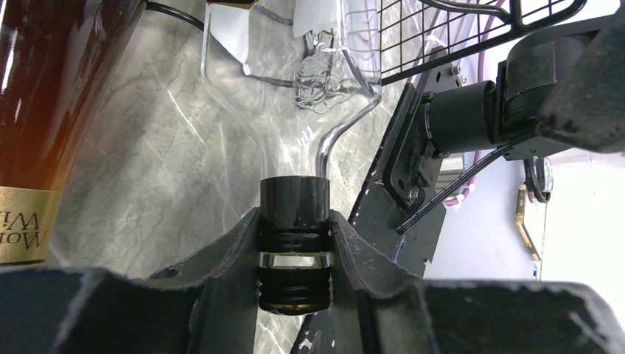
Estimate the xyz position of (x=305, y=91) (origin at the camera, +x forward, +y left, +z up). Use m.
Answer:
(0.121, 0.002, 0.033)

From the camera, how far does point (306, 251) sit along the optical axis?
11.8cm

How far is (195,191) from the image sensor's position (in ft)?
0.533

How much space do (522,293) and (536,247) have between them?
694 mm

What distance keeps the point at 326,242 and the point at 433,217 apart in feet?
0.772

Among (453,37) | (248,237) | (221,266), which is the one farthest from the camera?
(453,37)

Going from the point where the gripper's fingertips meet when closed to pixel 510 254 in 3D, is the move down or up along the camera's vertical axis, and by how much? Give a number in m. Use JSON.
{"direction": "down", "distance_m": 0.103}

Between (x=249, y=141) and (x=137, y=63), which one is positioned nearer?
(x=137, y=63)

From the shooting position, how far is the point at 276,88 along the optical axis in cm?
12.2

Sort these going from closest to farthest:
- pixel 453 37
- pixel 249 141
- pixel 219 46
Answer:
pixel 219 46 < pixel 249 141 < pixel 453 37

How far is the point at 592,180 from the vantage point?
21.99 inches

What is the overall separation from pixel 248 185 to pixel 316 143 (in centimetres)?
7.1

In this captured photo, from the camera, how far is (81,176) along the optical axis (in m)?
0.130

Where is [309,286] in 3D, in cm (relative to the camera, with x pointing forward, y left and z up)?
(11.6, 0.1, -3.9)

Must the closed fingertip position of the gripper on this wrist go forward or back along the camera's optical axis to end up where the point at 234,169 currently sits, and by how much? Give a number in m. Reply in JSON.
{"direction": "forward", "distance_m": 0.029}

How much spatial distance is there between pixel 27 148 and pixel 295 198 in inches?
3.16

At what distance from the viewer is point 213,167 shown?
0.558 feet

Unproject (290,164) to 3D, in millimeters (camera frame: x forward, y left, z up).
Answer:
(125, 8, 6)

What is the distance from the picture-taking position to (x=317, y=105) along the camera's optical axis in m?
0.123

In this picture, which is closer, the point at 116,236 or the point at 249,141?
the point at 116,236

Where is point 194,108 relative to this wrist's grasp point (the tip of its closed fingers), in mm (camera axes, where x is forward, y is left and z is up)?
(15, 55, 54)

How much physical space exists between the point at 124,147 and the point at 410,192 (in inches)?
8.95

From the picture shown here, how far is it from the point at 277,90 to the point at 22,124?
0.252 ft

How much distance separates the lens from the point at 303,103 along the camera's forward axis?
12.3 centimetres

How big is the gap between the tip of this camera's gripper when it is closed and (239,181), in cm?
4.9

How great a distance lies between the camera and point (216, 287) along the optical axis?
6.5cm

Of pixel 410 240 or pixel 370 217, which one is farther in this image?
pixel 410 240
